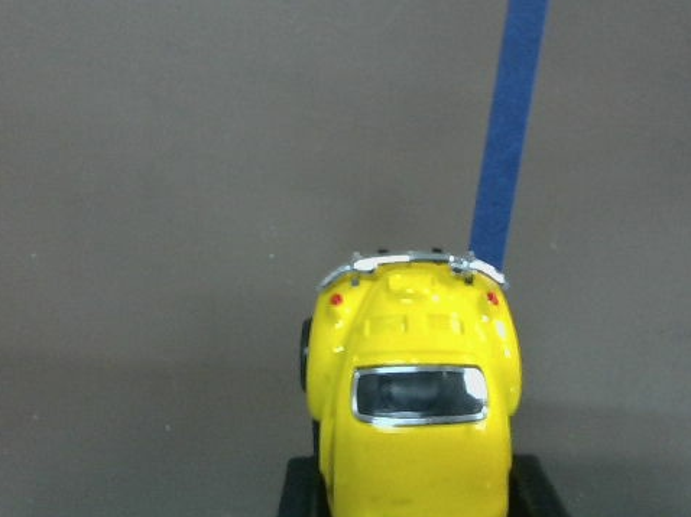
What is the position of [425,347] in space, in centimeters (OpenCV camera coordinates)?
(1.6, 1.8, 13.6)

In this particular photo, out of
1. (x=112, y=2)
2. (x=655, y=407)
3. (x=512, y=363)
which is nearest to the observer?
(x=512, y=363)

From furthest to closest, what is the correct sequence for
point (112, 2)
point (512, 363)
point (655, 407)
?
1. point (655, 407)
2. point (112, 2)
3. point (512, 363)

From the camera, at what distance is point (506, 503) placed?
13.9 cm

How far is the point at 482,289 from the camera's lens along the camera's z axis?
5.72 inches

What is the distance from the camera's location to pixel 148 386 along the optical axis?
0.194 m

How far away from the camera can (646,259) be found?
0.185 meters

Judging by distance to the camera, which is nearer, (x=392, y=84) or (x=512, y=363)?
(x=512, y=363)

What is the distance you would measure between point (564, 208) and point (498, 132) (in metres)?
0.028

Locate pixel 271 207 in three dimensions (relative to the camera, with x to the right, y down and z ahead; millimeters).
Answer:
(-20, -14, 182)

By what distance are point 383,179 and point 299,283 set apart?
0.037 meters

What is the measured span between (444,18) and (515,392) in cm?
9.4

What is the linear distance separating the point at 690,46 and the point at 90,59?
154 millimetres

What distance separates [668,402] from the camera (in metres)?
0.195

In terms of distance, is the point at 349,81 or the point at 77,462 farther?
the point at 77,462

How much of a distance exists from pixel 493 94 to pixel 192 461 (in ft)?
0.443

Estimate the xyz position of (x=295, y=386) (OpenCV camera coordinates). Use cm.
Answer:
(-1.4, 3.7, 19.4)

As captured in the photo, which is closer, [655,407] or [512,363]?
[512,363]

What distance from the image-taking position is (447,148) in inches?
7.00

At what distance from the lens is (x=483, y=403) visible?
13.4cm

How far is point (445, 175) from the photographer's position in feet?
0.589

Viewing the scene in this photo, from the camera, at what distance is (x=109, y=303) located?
0.188m
